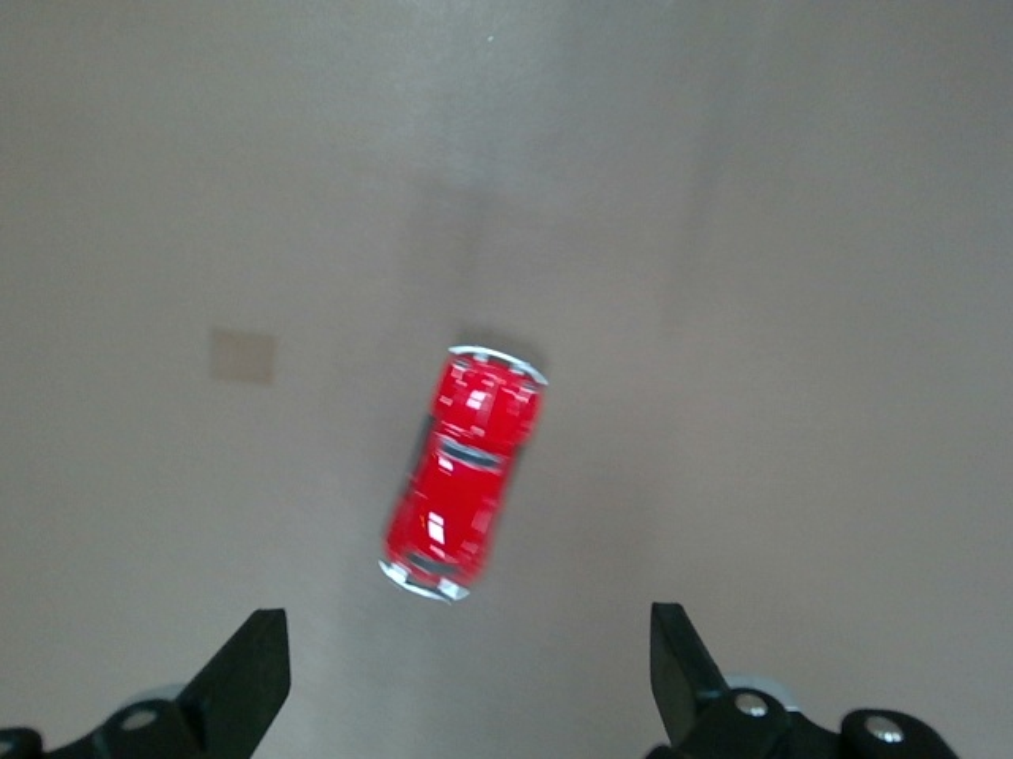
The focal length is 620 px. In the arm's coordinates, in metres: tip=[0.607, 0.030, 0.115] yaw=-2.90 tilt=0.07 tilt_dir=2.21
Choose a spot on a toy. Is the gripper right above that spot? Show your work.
Toy: at (462, 476)
Spot straight below the gripper: (481, 497)
Error right in the image ≈ -0.008 m
Error up in the image ≈ 0.010 m
Image right, in the arm's axes = (cos(yaw), sin(yaw)) = (cos(-2.90), sin(-2.90)) = (-0.971, -0.239)
Image up, in the arm's axes = (-sin(yaw), cos(yaw)) = (0.239, -0.971)
Move = error right * image right + error up * image up = -0.008 * (-0.971, -0.239) + 0.010 * (0.239, -0.971) = (0.010, -0.008) m
Goal = tip + move = (0.607, 0.030) + (0.010, -0.008) = (0.617, 0.022) m
Length of the move = sqrt(0.010^2 + (-0.008)^2) = 0.013 m
Lined up (within 0.02 m)? 0.013 < 0.02, so yes
